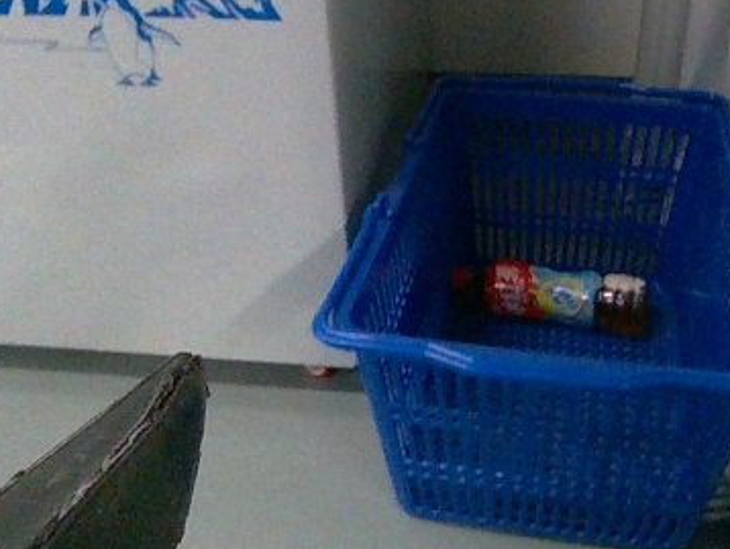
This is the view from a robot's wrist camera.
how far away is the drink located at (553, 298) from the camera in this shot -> 893 mm.
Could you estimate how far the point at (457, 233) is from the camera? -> 921 mm.
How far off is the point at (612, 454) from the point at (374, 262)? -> 252 mm.
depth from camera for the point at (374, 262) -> 699 mm.
